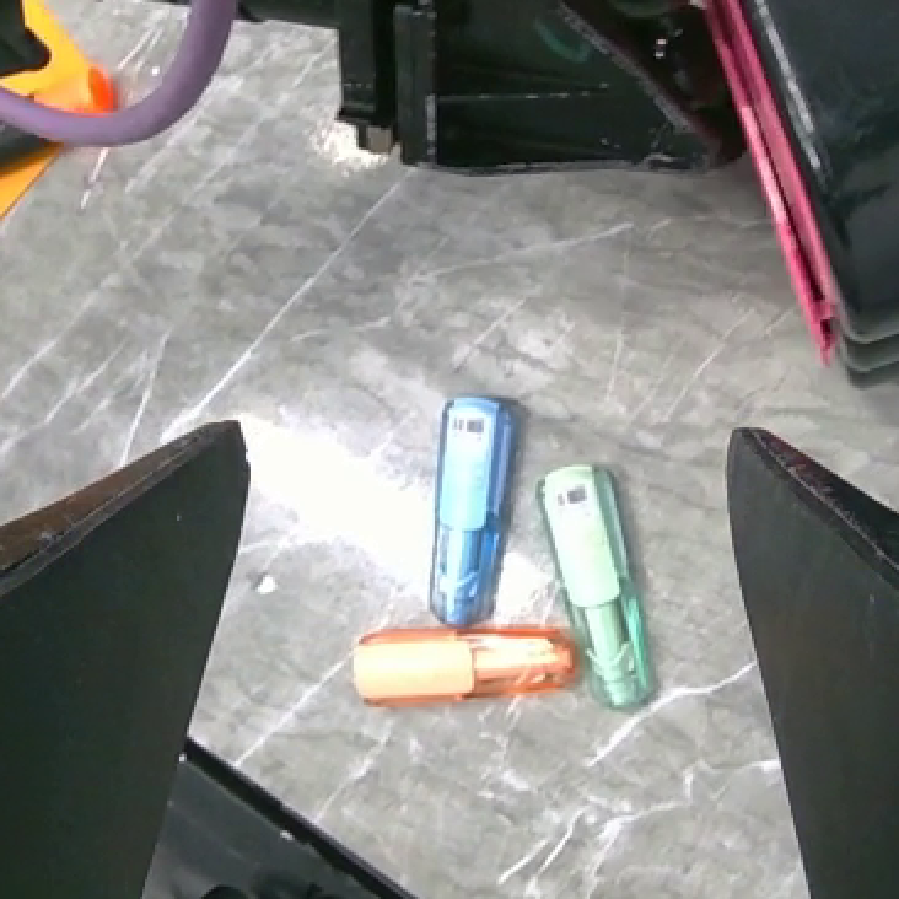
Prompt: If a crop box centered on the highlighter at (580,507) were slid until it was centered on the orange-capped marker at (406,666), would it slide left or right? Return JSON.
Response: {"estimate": "left"}

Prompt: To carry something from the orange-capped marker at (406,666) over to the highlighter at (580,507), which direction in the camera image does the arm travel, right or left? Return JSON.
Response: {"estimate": "right"}

